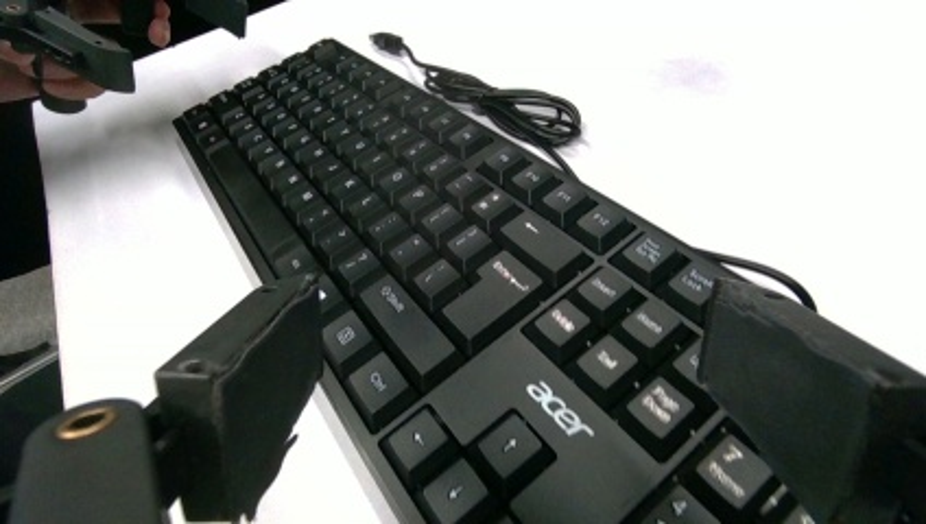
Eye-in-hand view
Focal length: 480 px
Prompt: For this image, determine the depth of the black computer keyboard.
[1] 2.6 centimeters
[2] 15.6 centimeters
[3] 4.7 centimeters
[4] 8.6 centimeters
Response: 2

